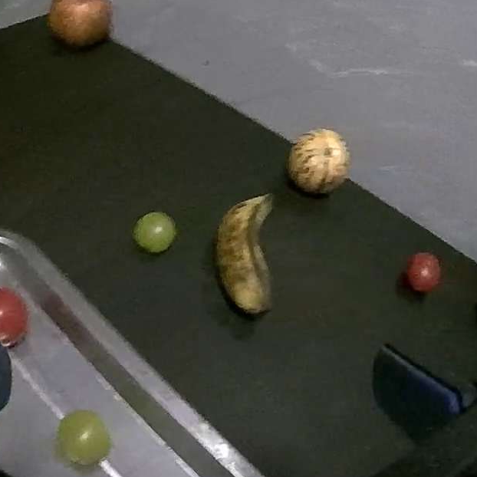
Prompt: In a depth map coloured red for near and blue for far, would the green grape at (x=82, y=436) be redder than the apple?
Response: yes

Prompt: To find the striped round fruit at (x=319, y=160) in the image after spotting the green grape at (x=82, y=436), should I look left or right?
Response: right

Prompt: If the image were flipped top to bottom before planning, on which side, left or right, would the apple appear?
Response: left

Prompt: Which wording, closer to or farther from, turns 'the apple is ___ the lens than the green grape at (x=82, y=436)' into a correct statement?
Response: farther from

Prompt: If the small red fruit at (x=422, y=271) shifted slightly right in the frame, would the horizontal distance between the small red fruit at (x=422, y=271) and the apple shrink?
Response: no

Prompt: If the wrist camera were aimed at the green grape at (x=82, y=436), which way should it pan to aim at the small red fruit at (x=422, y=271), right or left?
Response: right

